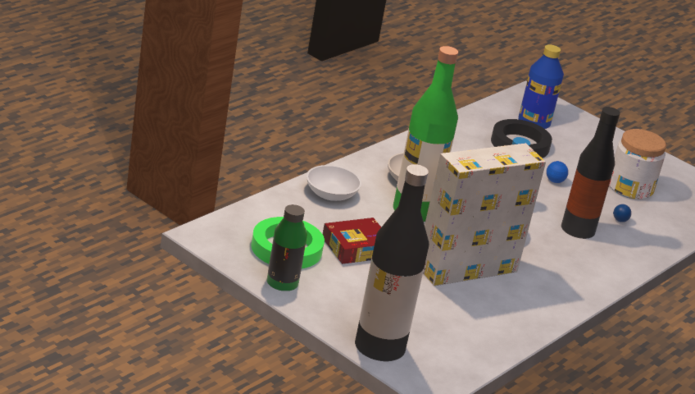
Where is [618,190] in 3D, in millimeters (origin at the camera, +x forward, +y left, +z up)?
(2773, -486, 11)

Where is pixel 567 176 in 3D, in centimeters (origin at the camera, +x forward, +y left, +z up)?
(276.8, -39.4, 3.7)

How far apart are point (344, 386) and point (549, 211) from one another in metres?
0.887

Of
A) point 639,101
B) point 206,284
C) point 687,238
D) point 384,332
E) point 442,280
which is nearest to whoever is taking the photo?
point 384,332

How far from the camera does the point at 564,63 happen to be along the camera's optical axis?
16.545 feet

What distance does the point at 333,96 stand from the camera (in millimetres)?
4579

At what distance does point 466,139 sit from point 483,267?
18.18 inches

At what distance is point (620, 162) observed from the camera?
2.754 metres

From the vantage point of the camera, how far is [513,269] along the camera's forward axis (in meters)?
2.494

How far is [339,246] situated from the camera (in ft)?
8.006

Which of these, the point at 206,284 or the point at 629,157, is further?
the point at 206,284

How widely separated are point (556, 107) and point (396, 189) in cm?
57.0

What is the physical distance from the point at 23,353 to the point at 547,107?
125.2cm

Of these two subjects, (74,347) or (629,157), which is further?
(74,347)

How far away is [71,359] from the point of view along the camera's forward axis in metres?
3.328

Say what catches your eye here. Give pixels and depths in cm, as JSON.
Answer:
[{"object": "ball", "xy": [557, 171], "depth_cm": 275.4}]

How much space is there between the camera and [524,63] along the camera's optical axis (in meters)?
4.993

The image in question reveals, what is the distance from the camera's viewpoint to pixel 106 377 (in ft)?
10.810
